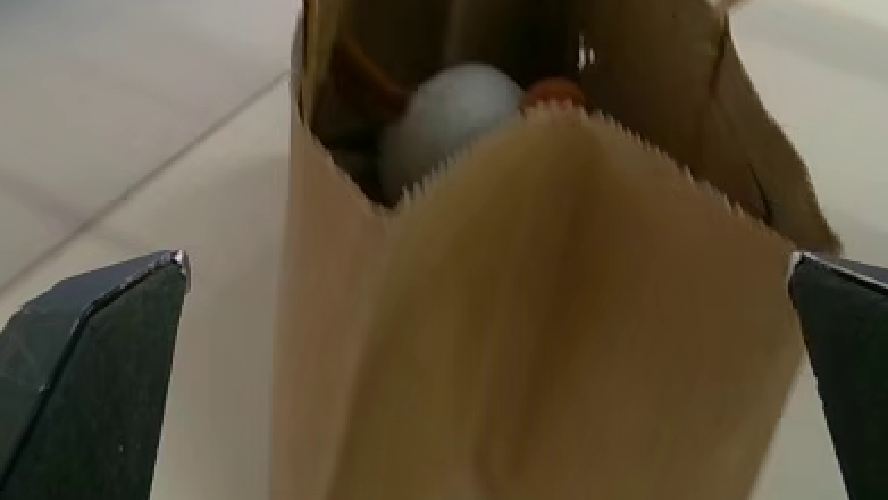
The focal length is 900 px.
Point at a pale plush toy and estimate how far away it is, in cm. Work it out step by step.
Pixel: (450, 119)
Opposite edges: (380, 162), (505, 75)
Size in pixels = √((505 − 380)² + (162 − 75)²) = 152 px
Physical size ≈ 4.9 cm
Distance = focal length × physical size ÷ size in pixels = 900 × 4.9 ÷ 152 = 29.0 cm
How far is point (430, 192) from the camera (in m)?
0.141
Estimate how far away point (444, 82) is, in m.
0.284
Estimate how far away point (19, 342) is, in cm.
7.4
